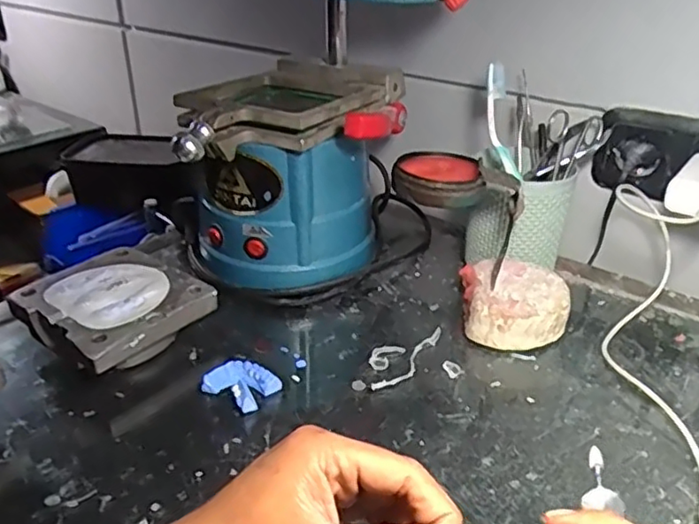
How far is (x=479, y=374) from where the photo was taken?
19.49 inches

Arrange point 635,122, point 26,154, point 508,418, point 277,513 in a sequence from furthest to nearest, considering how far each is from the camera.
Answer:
1. point 26,154
2. point 635,122
3. point 508,418
4. point 277,513

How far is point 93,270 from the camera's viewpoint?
0.546 m

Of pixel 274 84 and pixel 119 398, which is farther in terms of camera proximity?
pixel 274 84

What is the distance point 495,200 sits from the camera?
56.7cm

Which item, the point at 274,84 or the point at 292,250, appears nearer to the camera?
the point at 292,250

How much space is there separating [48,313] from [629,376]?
18.01 inches

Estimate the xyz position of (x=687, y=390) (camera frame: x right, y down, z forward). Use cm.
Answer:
(25.7, 9.8, 47.7)

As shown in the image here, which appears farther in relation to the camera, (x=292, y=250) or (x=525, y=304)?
(x=292, y=250)

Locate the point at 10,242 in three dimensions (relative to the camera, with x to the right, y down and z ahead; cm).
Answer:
(-58.8, -3.3, 109.0)

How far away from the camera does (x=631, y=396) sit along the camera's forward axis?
47.1 centimetres

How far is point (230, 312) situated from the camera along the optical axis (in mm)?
571

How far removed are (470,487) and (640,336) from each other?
236mm

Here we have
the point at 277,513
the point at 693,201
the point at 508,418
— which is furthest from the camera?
the point at 693,201

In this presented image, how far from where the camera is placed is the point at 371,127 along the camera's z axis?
518mm

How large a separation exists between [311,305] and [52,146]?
0.726m

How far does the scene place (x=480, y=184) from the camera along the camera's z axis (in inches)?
19.22

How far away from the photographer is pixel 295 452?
279 millimetres

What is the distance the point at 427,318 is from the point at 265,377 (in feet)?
0.534

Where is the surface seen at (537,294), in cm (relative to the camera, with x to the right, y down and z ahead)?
(15.5, 2.7, 51.9)

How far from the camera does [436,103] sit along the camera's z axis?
70.5 cm

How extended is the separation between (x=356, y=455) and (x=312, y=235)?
1.001ft

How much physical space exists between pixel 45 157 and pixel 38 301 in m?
0.636
